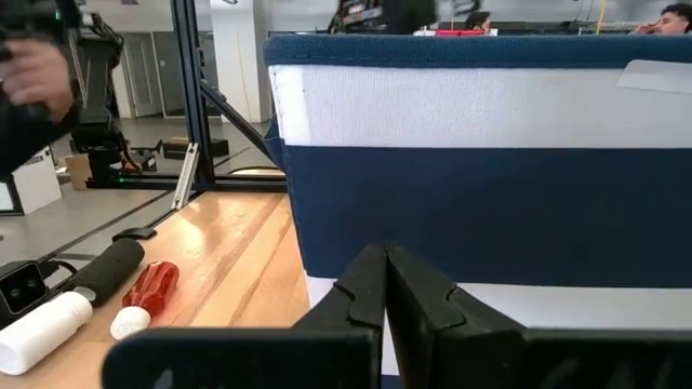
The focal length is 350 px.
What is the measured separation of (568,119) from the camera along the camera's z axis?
12.0 cm

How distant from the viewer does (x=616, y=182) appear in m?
0.129

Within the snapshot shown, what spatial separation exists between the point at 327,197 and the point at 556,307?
0.112 meters

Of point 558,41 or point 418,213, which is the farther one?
point 418,213

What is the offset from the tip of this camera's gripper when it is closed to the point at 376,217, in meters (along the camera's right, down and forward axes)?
(0.001, -0.010, 0.030)

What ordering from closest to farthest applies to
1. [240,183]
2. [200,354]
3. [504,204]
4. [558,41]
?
1. [200,354]
2. [558,41]
3. [504,204]
4. [240,183]

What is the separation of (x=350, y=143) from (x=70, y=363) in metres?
0.352

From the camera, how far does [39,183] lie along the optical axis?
2802 mm

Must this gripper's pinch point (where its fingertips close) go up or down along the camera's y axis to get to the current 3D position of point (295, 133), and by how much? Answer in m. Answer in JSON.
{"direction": "up", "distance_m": 0.041}

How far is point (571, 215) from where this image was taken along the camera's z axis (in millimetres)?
135

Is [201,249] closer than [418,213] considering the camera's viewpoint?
No

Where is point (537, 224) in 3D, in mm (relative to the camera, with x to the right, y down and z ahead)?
(75, 11, 137)

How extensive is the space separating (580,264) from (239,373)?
0.152 metres

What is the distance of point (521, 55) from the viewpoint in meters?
0.112

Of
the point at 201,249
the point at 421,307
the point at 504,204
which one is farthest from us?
the point at 201,249

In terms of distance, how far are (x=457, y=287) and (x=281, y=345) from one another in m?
0.048

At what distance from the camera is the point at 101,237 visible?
240.9 centimetres

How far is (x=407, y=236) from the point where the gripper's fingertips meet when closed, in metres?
0.035

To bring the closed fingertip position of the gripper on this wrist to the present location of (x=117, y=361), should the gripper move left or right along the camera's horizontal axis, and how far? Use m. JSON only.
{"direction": "left", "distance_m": 0.034}

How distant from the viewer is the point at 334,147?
5.11 inches

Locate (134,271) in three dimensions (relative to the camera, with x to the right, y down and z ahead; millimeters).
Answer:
(-280, 100, 457)

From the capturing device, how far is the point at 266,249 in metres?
0.519

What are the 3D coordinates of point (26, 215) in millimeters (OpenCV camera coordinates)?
(-2553, 156, 2752)

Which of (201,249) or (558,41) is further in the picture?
(201,249)

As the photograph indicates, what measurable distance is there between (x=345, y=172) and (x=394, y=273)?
57mm

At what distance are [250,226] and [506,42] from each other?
539mm

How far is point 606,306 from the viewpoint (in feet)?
0.498
